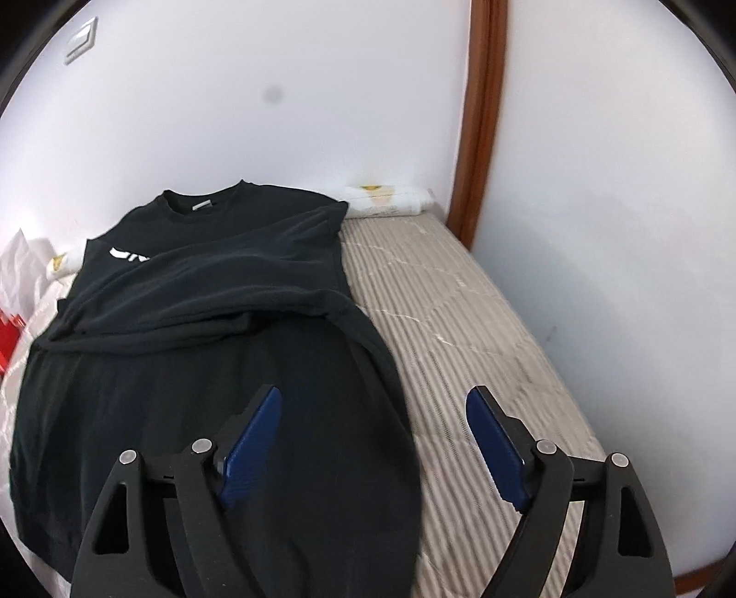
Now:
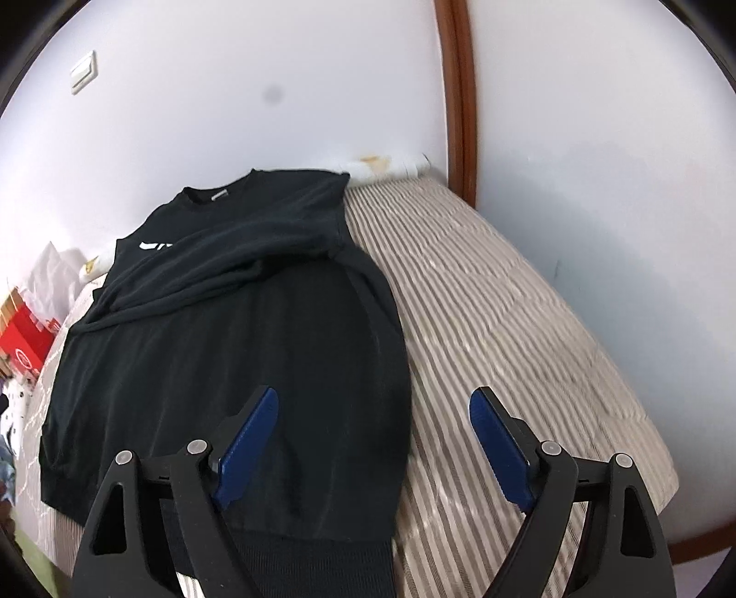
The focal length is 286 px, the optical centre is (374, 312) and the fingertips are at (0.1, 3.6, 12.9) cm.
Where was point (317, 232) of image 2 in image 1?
[315, 288]
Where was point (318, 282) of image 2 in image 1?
[315, 352]
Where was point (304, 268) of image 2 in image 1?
[298, 326]
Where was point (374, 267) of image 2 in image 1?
[377, 336]
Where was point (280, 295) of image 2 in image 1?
[271, 362]
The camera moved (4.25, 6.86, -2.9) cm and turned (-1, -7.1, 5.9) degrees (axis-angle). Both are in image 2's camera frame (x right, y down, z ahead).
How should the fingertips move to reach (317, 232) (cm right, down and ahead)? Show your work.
In image 1: (315, 288)
Lens distortion: small
Without the rotation = (315, 288) rotated by (1, 7.1, -5.9) degrees = (349, 288)
Disparity in y = 288 - 232 = 56 px
Pixels from centre = 288 - 312 = -24 px
Depth = (focal length * move down - pixels from centre * move ahead) / disparity = (286 * 6.86 - (-24) * (-2.9)) / 56 = (1961.96 - 69.6) / 56 = 1892.36 / 56 = 33.8 cm
Right of the camera ≈ -7.0 cm
Down from the camera ≈ -9.9 cm
Offset = (right, down, depth) - fingertips = (-7.0, -9.9, 33.8) - (0.1, 3.6, 12.9) = (-7.1, -13.5, 20.9) cm
Between the fingers? no
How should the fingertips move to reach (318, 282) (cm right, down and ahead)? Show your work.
In image 1: (315, 352)
Lens distortion: small
Without the rotation = (315, 352) rotated by (1, 7.1, -5.9) degrees = (355, 350)
Disparity in y = 350 - 282 = 68 px
Pixels from centre = 350 - 312 = 38 px
Depth = (focal length * move down - pixels from centre * move ahead) / disparity = (286 * 6.86 - 38 * (-2.9)) / 68 = (1961.96 - (-110.2)) / 68 = 2072.16 / 68 = 30.5 cm
Right of the camera ≈ -6.1 cm
Down from the camera ≈ -3.3 cm
Offset = (right, down, depth) - fingertips = (-6.1, -3.3, 30.5) - (0.1, 3.6, 12.9) = (-6.2, -6.9, 17.6) cm
Between the fingers? no
